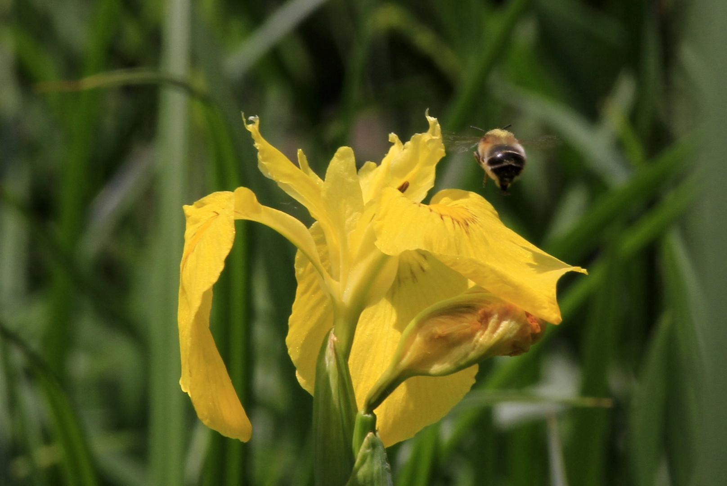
Tip to tip, the bee in flight near (499, 153) measures about 24 mm.
Ranking the yellow petal near (195, 317) and the bee in flight near (499, 153) by depth, the farther comes out as the bee in flight.
